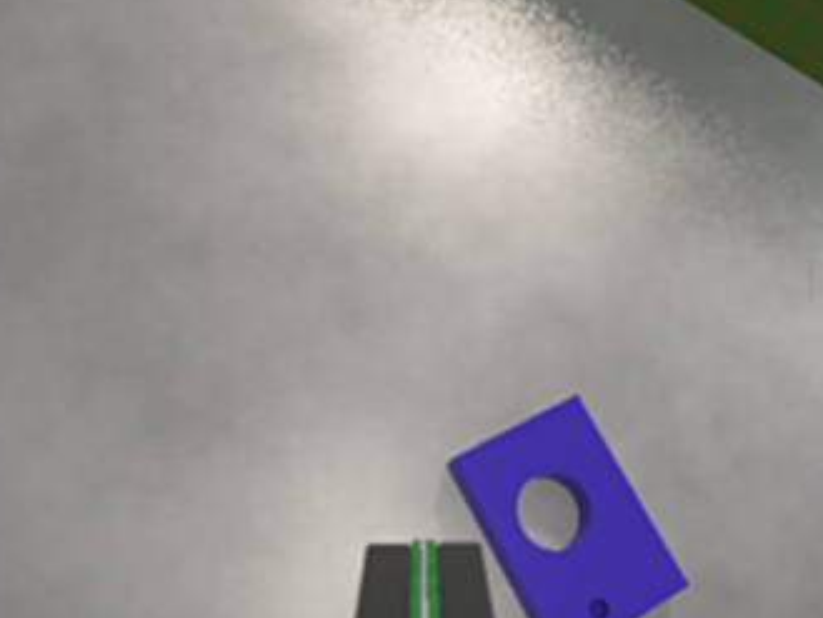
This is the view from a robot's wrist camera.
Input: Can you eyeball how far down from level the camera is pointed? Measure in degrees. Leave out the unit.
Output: 66
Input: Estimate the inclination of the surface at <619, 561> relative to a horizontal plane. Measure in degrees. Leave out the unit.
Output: 0
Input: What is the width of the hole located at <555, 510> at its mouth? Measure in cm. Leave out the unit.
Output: 2.7
